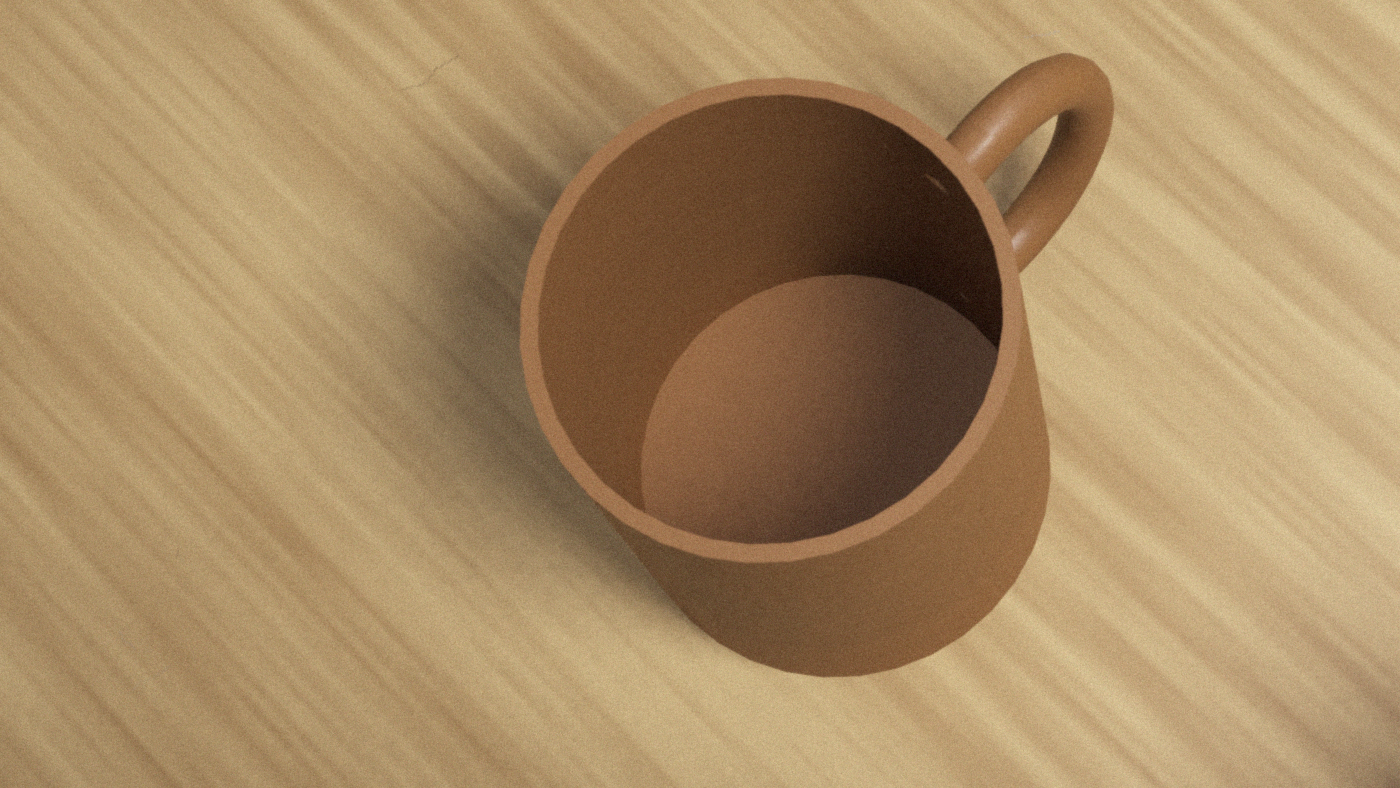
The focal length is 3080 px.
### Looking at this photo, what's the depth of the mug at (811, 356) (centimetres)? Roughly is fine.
60 cm.

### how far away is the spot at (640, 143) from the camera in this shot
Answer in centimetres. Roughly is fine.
51 cm.

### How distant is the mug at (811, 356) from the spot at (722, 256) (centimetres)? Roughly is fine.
3 cm.

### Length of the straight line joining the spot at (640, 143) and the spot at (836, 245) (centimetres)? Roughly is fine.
8 cm.

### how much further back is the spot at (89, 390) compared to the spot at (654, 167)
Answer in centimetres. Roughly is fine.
10 cm.

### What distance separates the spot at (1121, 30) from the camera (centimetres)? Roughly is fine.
61 cm.

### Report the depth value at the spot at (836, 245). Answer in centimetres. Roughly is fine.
59 cm.

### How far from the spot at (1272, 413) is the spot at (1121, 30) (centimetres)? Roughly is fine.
8 cm.

